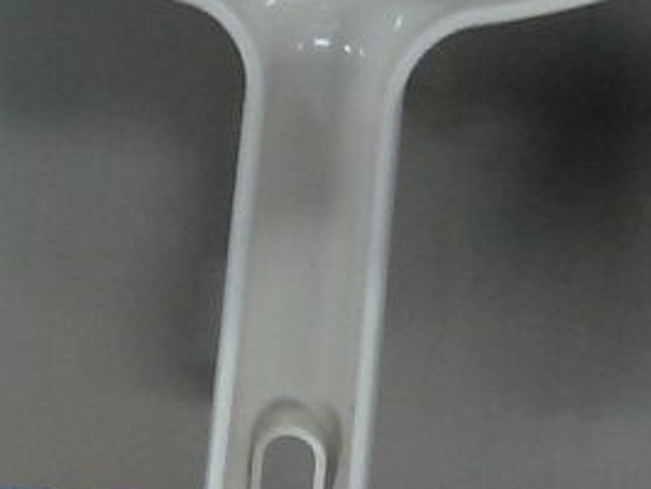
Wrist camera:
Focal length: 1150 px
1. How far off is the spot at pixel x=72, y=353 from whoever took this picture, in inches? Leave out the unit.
11.8
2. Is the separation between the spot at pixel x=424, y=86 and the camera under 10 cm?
No
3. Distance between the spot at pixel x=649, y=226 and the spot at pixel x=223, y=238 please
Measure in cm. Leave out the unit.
10.6
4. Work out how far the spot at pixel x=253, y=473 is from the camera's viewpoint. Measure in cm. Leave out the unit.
22.0
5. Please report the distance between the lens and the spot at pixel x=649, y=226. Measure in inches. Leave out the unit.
11.4
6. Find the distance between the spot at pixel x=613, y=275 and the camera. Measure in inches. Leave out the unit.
11.5
